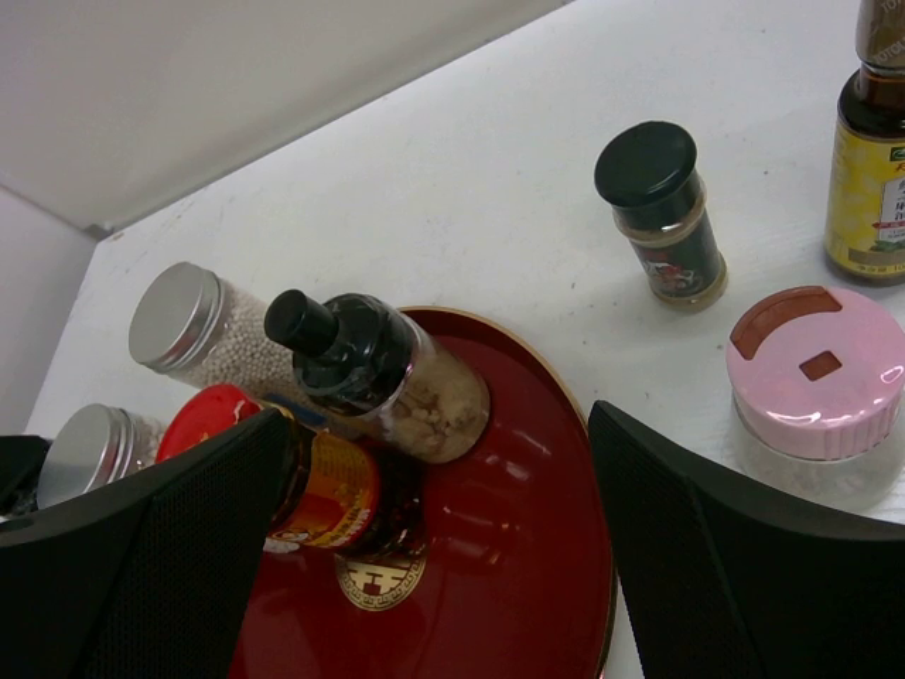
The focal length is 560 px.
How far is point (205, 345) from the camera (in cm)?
27.2
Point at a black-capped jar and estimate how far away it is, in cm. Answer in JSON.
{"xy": [661, 212], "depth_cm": 22.9}
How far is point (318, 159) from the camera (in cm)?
56.1
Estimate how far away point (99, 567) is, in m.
0.072
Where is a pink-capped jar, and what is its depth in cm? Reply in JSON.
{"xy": [819, 375], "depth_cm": 15.9}
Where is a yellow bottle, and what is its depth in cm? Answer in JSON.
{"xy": [870, 170], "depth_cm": 19.6}
